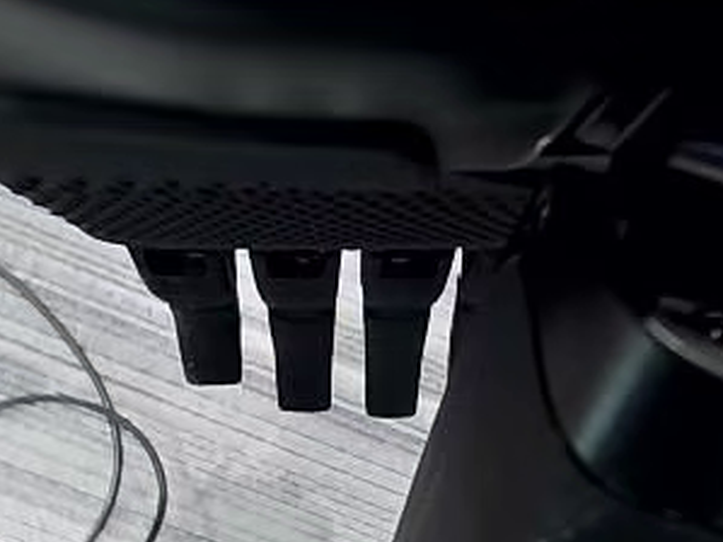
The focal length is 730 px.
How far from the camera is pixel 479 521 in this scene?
6.0cm

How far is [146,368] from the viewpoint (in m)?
0.548

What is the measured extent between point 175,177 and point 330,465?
0.496m

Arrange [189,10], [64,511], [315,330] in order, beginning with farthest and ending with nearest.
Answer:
[64,511] > [315,330] > [189,10]

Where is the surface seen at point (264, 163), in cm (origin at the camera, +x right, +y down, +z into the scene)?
(-0.8, -0.9, 6.4)

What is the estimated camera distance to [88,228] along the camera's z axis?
0.088 metres

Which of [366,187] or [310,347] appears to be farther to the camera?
[310,347]

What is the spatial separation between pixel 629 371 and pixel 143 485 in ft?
1.723

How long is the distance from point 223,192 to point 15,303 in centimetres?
53.5

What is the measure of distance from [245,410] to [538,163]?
0.509m

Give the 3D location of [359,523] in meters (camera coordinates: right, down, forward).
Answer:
(-0.002, 0.191, 0.529)

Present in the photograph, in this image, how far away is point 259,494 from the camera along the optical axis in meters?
0.528

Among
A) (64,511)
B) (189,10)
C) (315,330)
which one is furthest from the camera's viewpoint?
(64,511)

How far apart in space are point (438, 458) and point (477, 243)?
0.026 metres

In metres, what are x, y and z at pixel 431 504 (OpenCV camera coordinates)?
(0.007, 0.023, 0.068)

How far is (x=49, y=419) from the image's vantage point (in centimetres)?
52.8

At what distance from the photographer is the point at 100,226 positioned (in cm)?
8.7

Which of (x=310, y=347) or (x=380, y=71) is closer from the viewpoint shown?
(x=380, y=71)

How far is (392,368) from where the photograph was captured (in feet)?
0.612

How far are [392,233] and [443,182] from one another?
0.019 metres

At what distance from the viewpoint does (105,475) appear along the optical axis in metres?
0.520

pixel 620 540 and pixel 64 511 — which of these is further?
pixel 64 511

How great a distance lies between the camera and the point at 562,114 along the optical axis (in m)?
0.058
